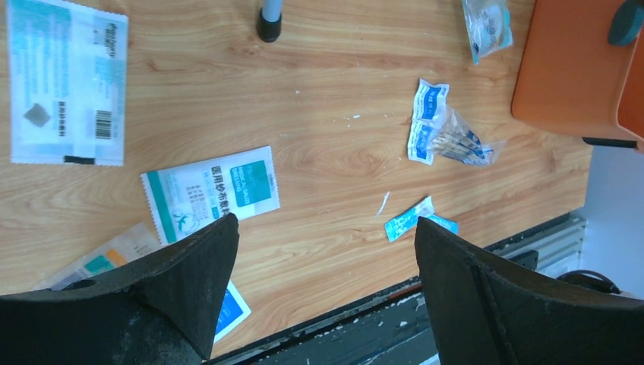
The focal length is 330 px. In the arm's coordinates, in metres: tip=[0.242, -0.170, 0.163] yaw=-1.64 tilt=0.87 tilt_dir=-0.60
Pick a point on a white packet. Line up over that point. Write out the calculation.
White packet: pixel (206, 189)
Spot straight below the gripper: (233, 178)
Error right in the image ~ -0.022 m
Error up in the image ~ -0.008 m
Image right, in the arm's axes = (cos(yaw), sin(yaw)) = (cos(-1.64), sin(-1.64)) = (-0.069, -0.998)
Image up, in the arm's axes = (-sin(yaw), cos(yaw)) = (0.998, -0.069)
Move = error right * image right + error up * image up = -0.022 * (-0.069, -0.998) + (-0.008) * (0.998, -0.069) = (-0.006, 0.023) m
Target = tip + move = (0.242, -0.170) + (-0.006, 0.023) = (0.236, -0.147) m
Length of the move = sqrt((-0.006)**2 + 0.023**2) = 0.024 m
Lined up before the move (within 0.02 m)? 0.024 >= 0.02, so no
